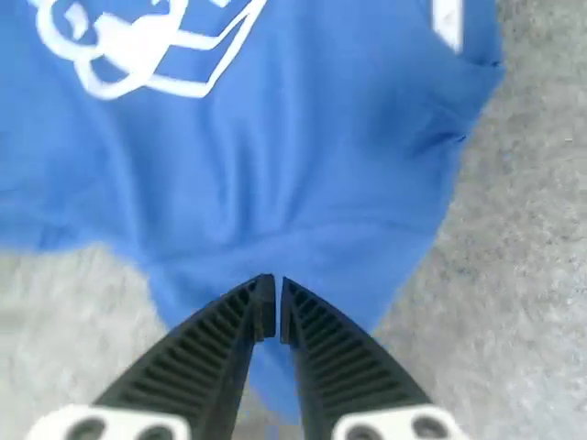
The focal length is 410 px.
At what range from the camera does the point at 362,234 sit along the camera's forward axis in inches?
8.47

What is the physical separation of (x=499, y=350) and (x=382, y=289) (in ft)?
0.252

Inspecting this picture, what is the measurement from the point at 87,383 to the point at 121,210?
106mm

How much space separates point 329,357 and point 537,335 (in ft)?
0.615

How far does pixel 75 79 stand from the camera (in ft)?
0.623

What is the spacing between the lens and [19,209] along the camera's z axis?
20.9 centimetres

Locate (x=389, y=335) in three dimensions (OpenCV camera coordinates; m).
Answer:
(0.048, 0.064, 0.230)

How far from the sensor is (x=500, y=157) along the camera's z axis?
0.205 meters

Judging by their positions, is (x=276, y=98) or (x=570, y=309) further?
(x=570, y=309)

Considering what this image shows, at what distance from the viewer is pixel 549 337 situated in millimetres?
232

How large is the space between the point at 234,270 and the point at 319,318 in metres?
0.115

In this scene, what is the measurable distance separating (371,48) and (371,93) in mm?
20

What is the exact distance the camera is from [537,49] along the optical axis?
192 millimetres

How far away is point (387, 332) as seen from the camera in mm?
230

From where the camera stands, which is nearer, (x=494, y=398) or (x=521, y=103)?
(x=521, y=103)

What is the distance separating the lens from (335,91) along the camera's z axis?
0.195 m

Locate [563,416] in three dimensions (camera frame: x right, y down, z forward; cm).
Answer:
(15.6, 11.8, 24.7)

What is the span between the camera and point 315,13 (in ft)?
0.612

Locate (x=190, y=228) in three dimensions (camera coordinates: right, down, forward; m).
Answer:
(-0.058, 0.004, 0.213)

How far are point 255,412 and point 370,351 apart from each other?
171mm
